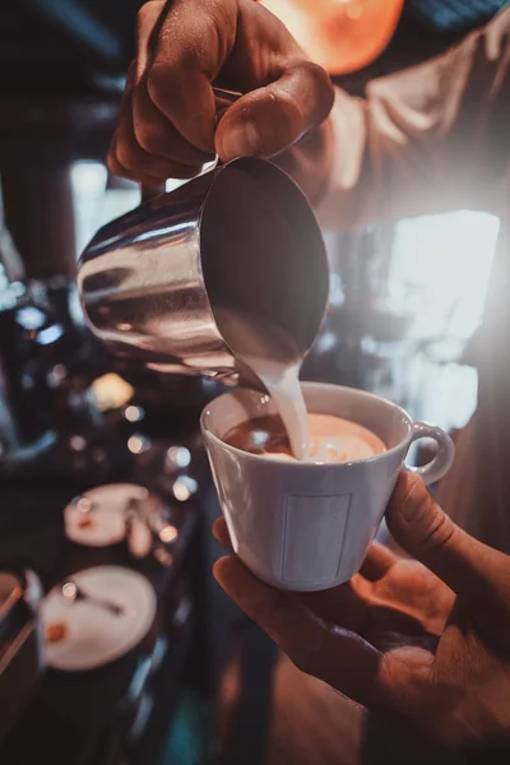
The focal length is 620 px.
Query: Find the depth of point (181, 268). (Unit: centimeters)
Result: 28.7 cm
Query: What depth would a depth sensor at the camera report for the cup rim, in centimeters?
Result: 26.9 cm
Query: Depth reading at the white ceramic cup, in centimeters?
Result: 27.7 cm
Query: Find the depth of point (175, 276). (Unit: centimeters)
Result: 29.1 cm
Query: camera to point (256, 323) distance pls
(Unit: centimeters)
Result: 35.4 cm
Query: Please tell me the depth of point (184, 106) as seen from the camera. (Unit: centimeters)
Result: 30.6 cm
